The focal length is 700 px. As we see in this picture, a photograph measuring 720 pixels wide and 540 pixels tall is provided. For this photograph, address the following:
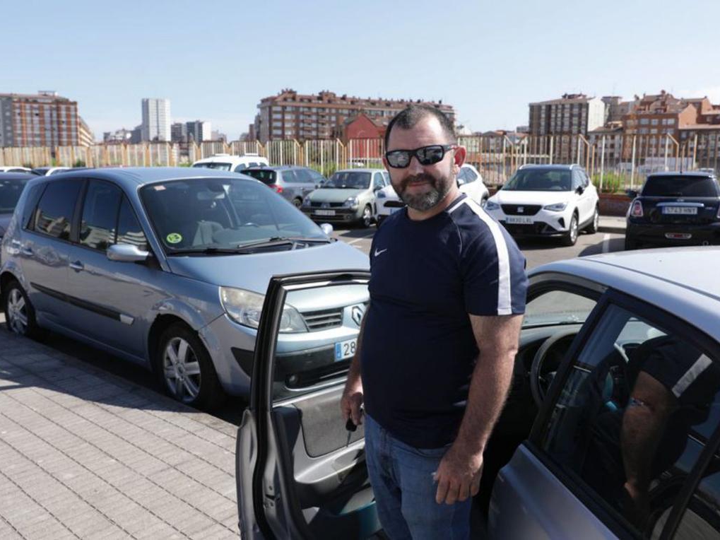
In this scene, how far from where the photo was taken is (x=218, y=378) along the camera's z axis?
4.74 m

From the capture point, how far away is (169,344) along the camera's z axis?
5.00 m

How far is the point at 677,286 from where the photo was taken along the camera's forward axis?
165 centimetres

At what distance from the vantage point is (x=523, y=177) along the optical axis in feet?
51.5

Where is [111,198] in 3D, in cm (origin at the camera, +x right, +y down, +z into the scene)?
(-200, -58, 570)

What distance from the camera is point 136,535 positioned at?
10.6ft

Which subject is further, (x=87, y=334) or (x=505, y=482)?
(x=87, y=334)

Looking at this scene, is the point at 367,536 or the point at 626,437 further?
the point at 367,536

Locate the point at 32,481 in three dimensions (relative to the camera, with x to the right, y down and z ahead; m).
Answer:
(-1.73, 1.12, 3.74)

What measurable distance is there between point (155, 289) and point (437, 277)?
138 inches

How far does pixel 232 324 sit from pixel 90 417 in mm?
1135

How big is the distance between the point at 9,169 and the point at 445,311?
24.9 m

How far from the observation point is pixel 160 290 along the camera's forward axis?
195 inches

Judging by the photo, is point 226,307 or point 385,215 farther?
point 385,215

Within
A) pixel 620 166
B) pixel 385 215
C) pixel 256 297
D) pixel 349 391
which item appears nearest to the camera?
pixel 349 391

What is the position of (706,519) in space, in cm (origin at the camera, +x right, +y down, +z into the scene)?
(64, 46, 129)

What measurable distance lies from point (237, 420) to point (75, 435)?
3.31 ft

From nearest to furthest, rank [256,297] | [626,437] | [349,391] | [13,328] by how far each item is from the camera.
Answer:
[626,437], [349,391], [256,297], [13,328]

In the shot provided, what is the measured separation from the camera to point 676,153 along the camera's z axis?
20.9 m

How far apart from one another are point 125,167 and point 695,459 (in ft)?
18.4

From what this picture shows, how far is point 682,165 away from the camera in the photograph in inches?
821

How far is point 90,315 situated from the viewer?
5.72 m

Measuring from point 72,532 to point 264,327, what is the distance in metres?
1.64
